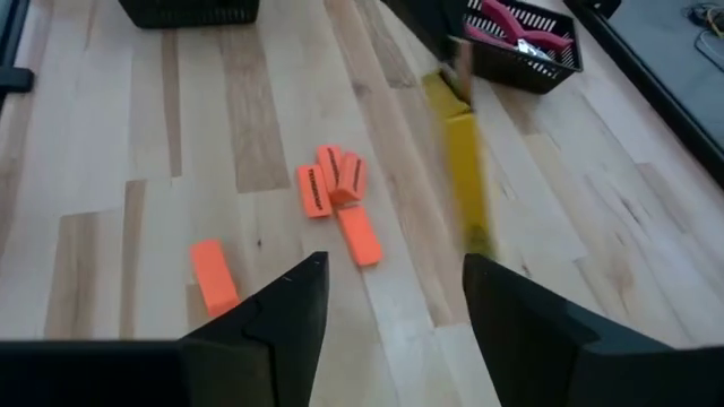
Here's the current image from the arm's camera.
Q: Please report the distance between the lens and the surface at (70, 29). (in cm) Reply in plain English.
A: Measured from the camera, the surface at (70, 29) is 37.8 cm away.
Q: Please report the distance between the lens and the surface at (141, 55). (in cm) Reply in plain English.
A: Measured from the camera, the surface at (141, 55) is 37.8 cm away.
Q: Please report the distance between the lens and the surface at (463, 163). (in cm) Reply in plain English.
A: Measured from the camera, the surface at (463, 163) is 10.6 cm away.
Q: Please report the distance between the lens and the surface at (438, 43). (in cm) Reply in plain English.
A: Measured from the camera, the surface at (438, 43) is 11.6 cm away.
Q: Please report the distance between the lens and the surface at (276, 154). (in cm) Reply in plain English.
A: Measured from the camera, the surface at (276, 154) is 34.4 cm away.
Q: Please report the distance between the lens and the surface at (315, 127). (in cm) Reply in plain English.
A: Measured from the camera, the surface at (315, 127) is 37.0 cm away.
